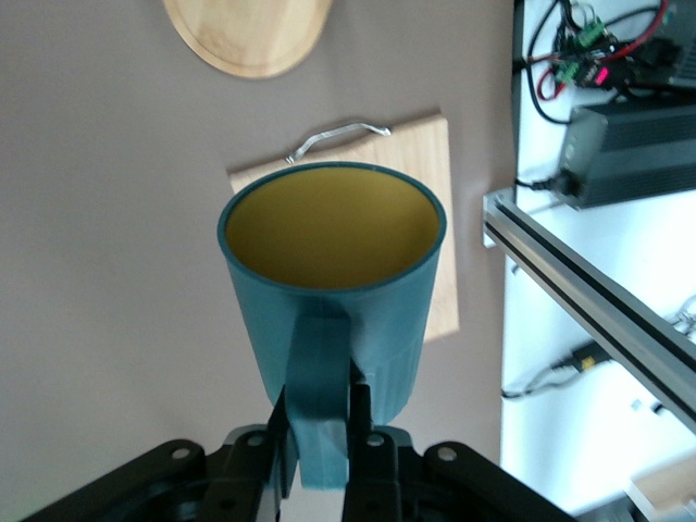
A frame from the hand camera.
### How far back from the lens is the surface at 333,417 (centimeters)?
I'd say 11.6 centimeters.

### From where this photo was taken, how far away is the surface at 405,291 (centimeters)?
Estimated at 12.9 centimeters.

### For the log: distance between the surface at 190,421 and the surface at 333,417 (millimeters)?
595 millimeters

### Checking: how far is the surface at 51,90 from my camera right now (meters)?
That's 0.358 meters.

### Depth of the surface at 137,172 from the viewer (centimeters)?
That's 41.3 centimeters.

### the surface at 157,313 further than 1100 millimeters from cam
no

